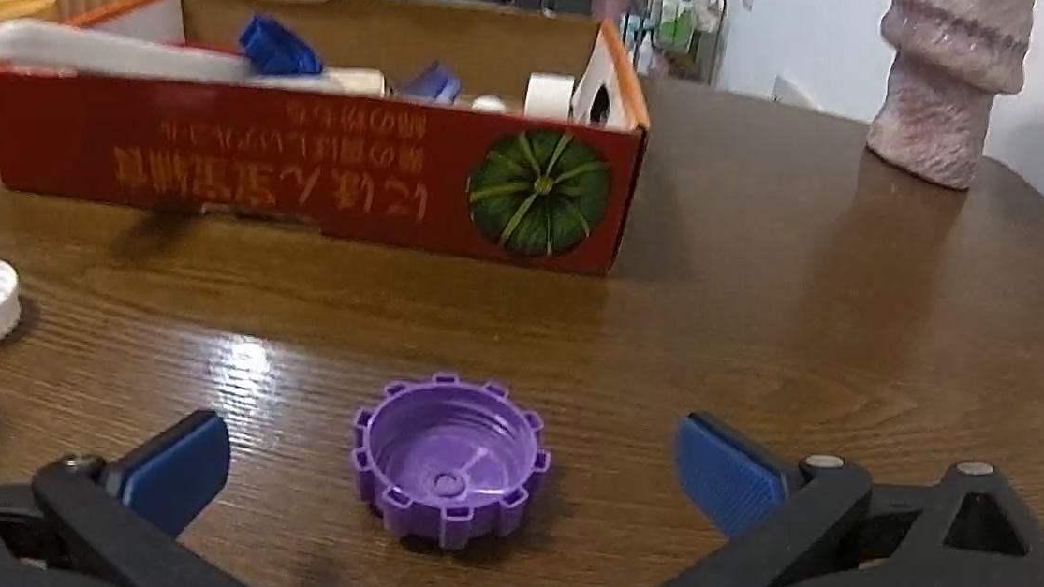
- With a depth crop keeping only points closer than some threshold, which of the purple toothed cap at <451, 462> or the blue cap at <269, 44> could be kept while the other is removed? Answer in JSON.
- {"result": "the purple toothed cap"}
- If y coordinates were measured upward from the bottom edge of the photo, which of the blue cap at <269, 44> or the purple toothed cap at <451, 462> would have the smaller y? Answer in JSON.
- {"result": "the purple toothed cap"}
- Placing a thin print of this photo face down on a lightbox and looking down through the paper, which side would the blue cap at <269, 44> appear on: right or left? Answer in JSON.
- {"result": "right"}
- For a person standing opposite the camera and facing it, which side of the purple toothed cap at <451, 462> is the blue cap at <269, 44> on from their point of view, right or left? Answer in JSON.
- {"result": "right"}
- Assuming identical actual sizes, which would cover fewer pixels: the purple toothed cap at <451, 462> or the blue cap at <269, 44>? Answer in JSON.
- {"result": "the blue cap"}
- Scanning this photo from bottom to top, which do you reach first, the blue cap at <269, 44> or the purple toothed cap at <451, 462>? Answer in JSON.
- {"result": "the purple toothed cap"}
